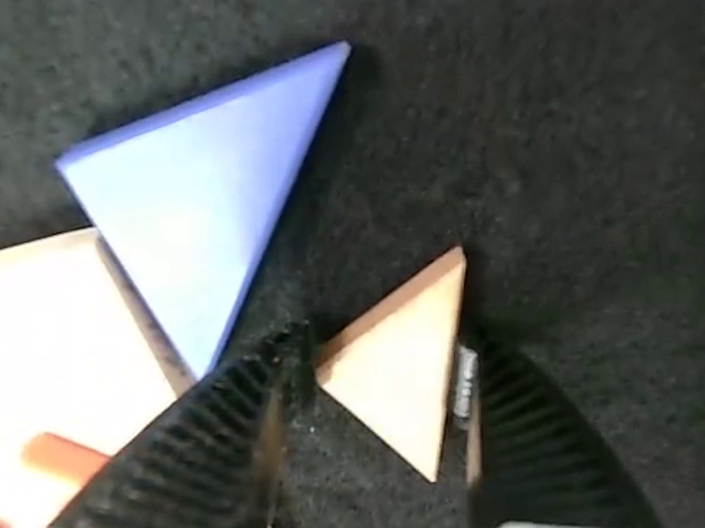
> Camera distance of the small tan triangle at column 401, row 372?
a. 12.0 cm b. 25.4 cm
a
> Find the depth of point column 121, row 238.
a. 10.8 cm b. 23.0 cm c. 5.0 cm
a
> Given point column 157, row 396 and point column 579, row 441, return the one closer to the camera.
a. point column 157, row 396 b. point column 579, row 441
b
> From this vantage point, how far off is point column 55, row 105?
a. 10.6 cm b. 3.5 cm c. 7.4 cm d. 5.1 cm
a
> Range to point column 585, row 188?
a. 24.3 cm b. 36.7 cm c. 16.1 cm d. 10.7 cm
d
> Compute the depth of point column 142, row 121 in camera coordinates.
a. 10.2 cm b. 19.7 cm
a
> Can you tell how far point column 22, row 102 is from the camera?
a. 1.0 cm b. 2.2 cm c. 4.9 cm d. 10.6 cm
d
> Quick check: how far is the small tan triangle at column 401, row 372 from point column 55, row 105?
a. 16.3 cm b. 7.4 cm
b
